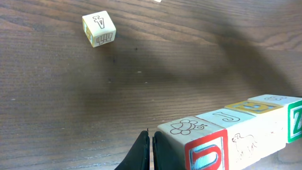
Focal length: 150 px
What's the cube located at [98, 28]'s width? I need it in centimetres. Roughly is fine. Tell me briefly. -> In reality, the cube located at [98, 28] is 4cm wide.
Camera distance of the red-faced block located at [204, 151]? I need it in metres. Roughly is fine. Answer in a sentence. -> From where the picture was taken, the red-faced block located at [204, 151] is about 0.08m away.
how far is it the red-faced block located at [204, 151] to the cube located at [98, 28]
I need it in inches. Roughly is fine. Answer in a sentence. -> The straight-line distance between the red-faced block located at [204, 151] and the cube located at [98, 28] is 7in.
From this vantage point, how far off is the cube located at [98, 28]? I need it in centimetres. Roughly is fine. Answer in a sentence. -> Measured from the camera, the cube located at [98, 28] is 18cm away.
